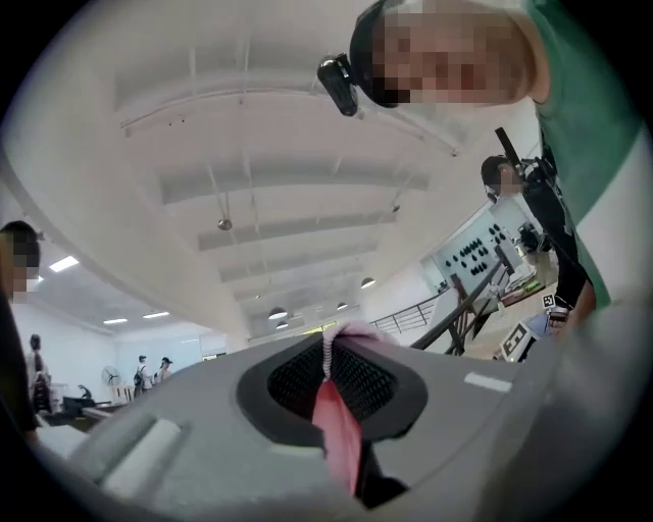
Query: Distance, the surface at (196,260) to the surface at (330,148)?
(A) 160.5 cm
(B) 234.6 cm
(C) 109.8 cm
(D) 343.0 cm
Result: (D) 343.0 cm
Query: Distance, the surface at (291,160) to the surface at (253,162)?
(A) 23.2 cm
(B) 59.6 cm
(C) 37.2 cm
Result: (B) 59.6 cm
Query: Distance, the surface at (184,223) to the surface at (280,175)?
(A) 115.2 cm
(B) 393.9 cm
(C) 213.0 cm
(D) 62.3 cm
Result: (C) 213.0 cm
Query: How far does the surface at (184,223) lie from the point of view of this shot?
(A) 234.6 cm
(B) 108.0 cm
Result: (A) 234.6 cm
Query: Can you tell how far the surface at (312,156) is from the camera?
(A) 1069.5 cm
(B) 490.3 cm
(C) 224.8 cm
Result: (C) 224.8 cm
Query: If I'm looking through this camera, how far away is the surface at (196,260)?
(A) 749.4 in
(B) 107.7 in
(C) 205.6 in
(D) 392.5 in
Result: (B) 107.7 in
